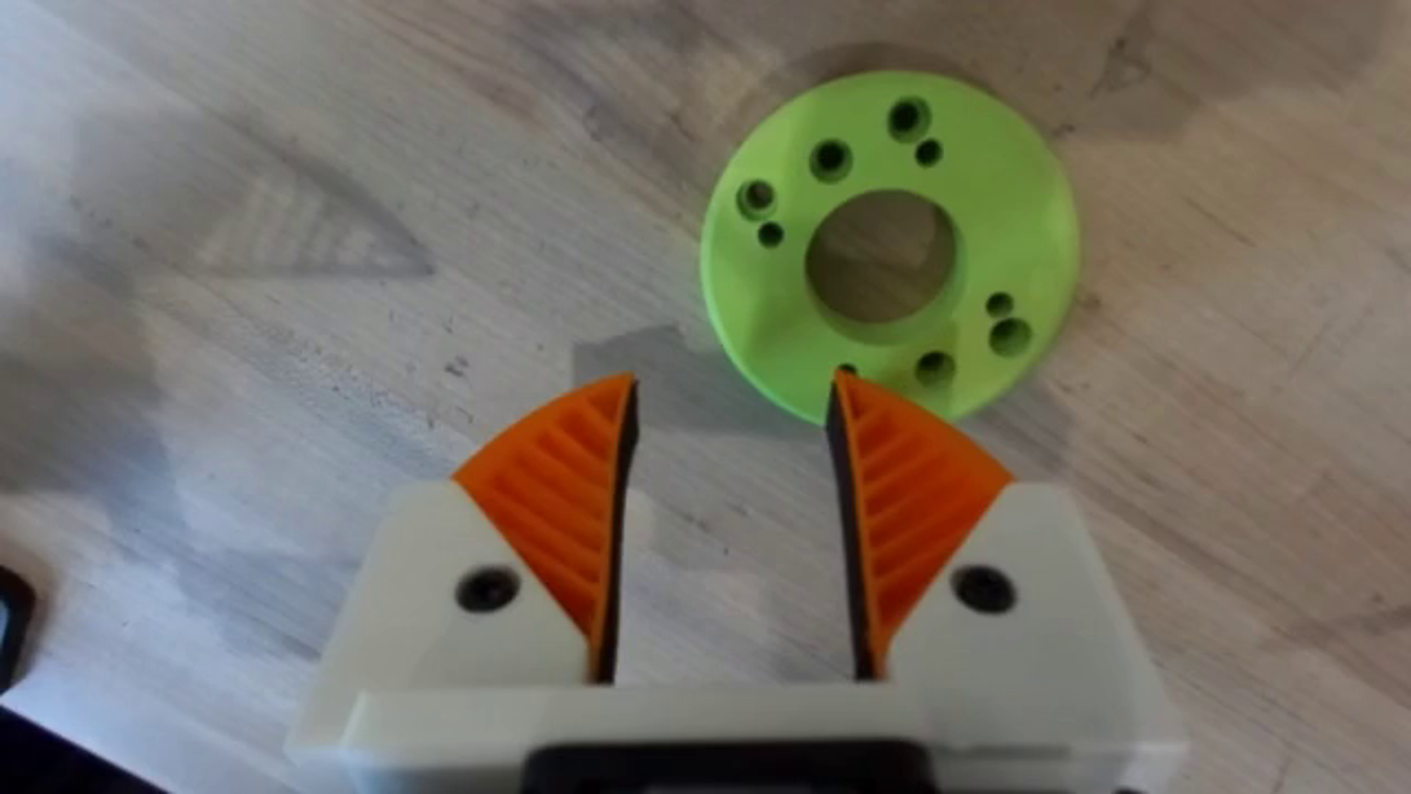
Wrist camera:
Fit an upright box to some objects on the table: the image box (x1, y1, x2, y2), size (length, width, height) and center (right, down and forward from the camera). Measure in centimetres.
green plastic disc: [701, 73, 1078, 423]; [8.9, 8.2, 2.2]; [4.5, -3.7, 20.2] cm

